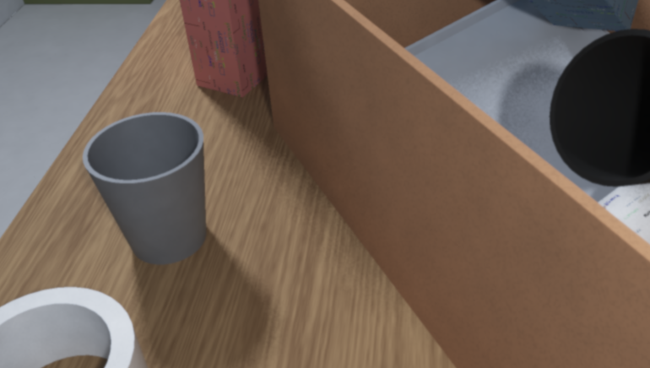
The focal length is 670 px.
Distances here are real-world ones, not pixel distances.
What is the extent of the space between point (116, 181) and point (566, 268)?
0.27 metres

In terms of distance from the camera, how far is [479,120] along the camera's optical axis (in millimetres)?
287

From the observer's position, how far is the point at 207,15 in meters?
0.59

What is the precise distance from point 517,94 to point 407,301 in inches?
7.14

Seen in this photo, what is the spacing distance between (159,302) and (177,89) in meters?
0.27

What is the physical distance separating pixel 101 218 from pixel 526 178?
13.73 inches

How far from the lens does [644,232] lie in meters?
0.36

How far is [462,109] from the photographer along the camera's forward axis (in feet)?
0.97

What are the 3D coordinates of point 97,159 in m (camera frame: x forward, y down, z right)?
(0.447, -0.017, -0.151)

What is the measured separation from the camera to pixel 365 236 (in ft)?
1.52

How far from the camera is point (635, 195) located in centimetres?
37.8

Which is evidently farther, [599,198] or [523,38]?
[523,38]

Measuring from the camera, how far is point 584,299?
0.26 metres

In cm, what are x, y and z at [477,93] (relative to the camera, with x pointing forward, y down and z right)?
(49.9, -6.7, 11.2)

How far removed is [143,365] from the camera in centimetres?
37.5

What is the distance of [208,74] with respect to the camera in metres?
0.64

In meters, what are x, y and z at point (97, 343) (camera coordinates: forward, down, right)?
(0.402, 0.095, -0.136)

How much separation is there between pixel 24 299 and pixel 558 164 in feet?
1.15

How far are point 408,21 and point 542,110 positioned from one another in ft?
0.50
